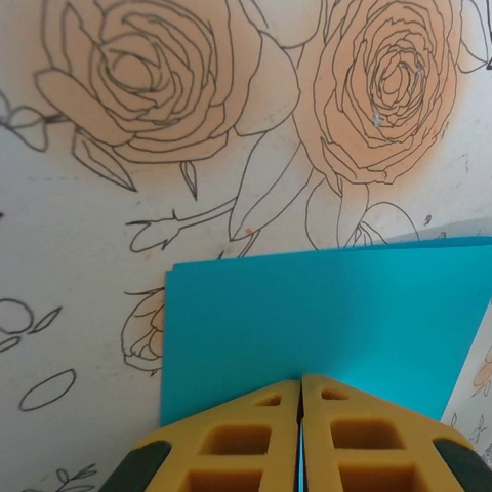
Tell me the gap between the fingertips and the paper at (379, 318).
2.6 cm

